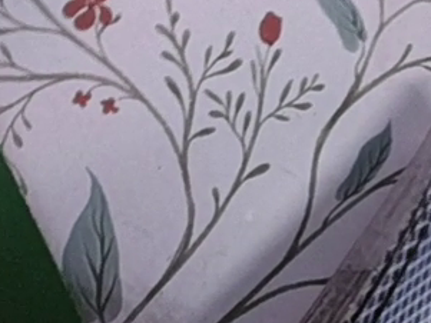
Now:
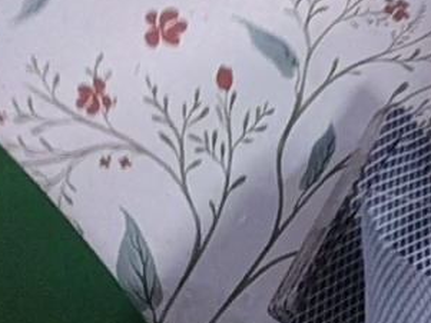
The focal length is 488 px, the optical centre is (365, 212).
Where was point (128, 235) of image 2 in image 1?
[89, 209]
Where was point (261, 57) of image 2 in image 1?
[322, 16]
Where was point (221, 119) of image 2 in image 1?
[254, 80]
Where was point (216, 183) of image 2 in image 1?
[229, 165]
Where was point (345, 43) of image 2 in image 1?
[422, 29]
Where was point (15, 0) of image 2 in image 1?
out of view
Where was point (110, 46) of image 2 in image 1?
out of view
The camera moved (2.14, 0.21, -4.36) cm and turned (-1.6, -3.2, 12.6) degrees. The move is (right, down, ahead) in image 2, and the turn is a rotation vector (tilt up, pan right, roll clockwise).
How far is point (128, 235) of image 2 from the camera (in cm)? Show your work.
In image 1: (89, 209)
Lens distortion: too large to triangulate
Depth ≈ 13.9 cm
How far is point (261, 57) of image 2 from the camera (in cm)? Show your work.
In image 1: (322, 16)
Lens distortion: too large to triangulate
Depth ≈ 17.1 cm
